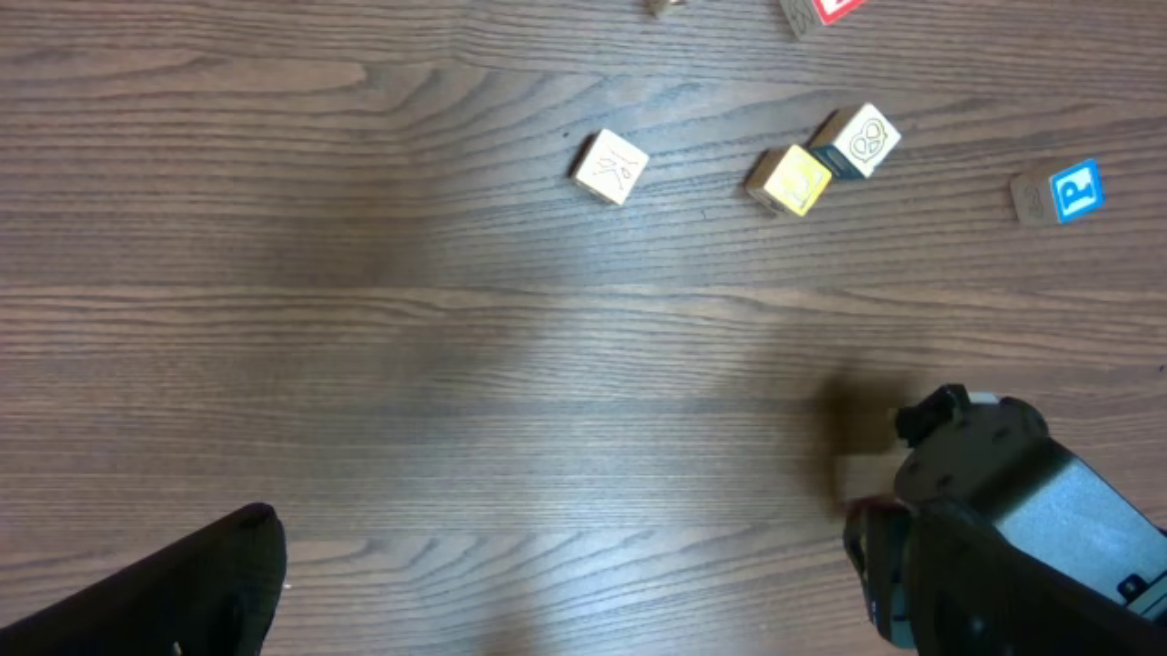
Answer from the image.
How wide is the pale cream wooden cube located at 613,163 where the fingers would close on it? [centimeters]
About 2.9 cm across.
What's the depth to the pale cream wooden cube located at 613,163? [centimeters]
Somewhere near 31.4 cm.
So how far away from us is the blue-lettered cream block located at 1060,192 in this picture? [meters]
0.348 m.
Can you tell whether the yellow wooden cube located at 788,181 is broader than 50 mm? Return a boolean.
False
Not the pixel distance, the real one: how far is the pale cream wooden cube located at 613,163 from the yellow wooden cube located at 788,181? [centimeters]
Close to 9.9 cm.
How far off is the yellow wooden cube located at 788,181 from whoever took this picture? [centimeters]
32.7 cm or so.
